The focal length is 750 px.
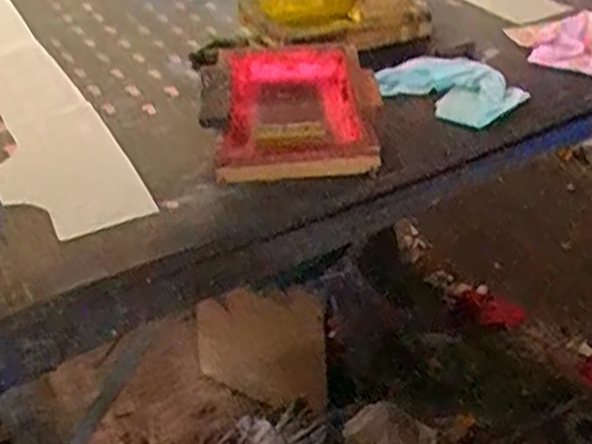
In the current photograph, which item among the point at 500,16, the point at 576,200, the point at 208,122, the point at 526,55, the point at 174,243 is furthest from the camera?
the point at 576,200

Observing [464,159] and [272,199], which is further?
[464,159]

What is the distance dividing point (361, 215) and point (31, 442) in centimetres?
50.7

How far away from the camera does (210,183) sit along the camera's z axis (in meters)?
1.00

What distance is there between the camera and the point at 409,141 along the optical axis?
111.9 centimetres

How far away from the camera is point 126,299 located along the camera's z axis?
0.88 meters

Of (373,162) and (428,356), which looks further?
(428,356)

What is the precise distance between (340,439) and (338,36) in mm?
955

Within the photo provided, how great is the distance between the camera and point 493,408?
178.5cm

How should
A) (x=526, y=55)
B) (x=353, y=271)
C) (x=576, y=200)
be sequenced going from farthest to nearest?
(x=576, y=200) → (x=353, y=271) → (x=526, y=55)

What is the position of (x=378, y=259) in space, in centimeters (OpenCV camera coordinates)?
(20.4, 9.4, 186.5)

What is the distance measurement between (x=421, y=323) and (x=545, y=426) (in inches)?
15.15

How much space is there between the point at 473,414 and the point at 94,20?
1215 millimetres

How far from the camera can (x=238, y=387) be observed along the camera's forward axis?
2048 mm

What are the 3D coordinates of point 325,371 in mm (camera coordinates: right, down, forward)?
(75, 381, 1922)

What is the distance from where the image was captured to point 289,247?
0.97m

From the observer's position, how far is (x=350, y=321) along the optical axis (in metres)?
1.89

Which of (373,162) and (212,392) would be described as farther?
(212,392)

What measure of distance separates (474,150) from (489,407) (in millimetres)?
893

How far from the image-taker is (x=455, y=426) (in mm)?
1772

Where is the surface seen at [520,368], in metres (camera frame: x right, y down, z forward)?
(0.560, 0.366, 1.860)

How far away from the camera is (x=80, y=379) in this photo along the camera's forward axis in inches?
35.85

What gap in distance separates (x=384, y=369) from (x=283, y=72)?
3.185 ft
